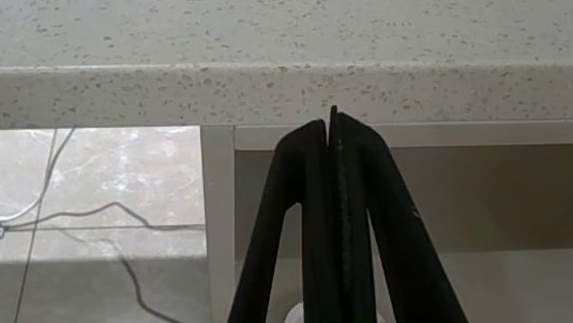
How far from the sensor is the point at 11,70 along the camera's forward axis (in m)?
0.33

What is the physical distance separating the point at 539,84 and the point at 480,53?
0.04 m

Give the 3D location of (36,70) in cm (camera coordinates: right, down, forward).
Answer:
(-11.9, -4.3, 32.6)

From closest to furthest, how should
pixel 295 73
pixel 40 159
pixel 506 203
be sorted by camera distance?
pixel 295 73, pixel 506 203, pixel 40 159

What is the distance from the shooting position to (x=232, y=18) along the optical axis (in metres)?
0.36

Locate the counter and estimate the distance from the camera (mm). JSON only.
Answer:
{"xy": [120, 27], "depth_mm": 353}

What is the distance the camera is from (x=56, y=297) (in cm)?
117.4

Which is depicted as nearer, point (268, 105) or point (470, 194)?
point (268, 105)

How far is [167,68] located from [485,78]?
15.9cm

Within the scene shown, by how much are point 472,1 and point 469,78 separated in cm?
5.8

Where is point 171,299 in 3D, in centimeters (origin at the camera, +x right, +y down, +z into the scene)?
(-19.6, 23.6, 117.8)

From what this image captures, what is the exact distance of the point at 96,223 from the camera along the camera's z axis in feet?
4.21

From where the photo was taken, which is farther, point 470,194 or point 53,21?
point 470,194

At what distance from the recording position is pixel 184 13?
0.36 metres

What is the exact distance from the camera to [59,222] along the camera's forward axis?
127.9cm

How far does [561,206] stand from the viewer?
0.78 meters

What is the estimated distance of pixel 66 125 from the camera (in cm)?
34.7

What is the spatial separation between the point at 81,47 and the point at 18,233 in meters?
1.02
